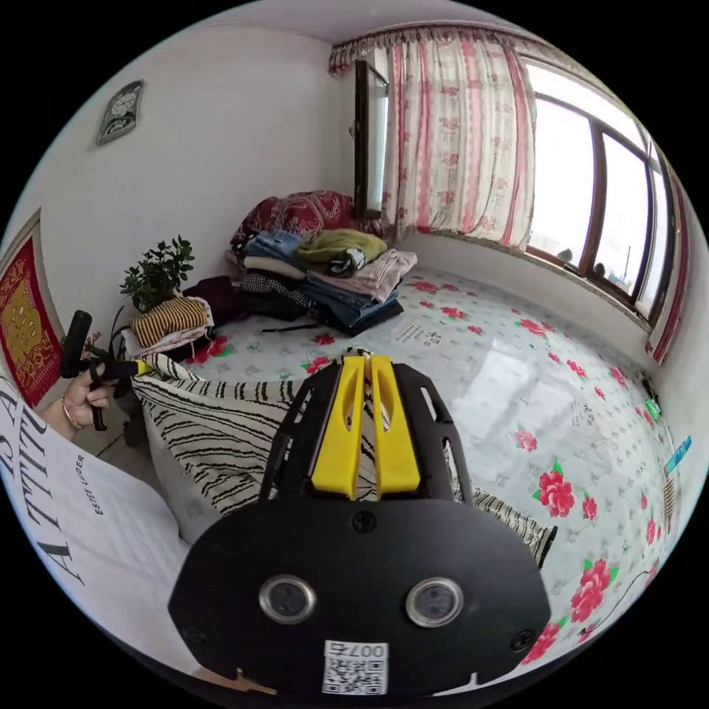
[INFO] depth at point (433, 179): 1.471 m
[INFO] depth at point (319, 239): 0.934 m
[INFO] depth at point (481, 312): 1.339 m
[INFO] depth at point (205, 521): 0.341 m
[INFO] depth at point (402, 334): 1.056 m
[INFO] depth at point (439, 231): 1.762 m
